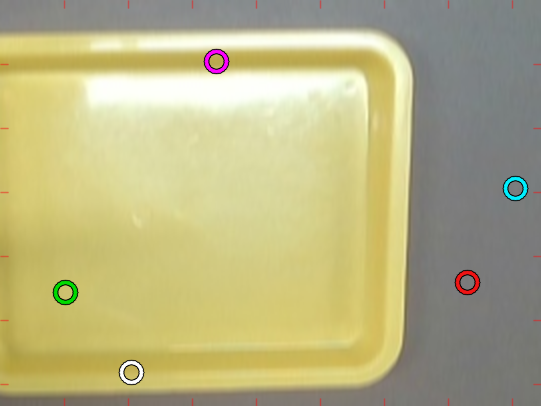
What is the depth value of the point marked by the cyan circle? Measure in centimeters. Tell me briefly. About 63.7 cm from the camera.
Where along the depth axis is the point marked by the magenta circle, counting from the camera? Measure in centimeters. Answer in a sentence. The depth is 57.9 cm.
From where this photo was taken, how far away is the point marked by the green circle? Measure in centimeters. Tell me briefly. Around 58.3 cm.
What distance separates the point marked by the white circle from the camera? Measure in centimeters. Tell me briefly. Maybe 57.4 cm.
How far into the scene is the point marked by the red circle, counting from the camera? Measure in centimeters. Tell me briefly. 63.8 cm from the camera.
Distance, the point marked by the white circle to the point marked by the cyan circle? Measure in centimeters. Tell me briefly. Roughly 32.7 cm.
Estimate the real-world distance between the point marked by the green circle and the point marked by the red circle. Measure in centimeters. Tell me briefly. Around 31.4 cm.
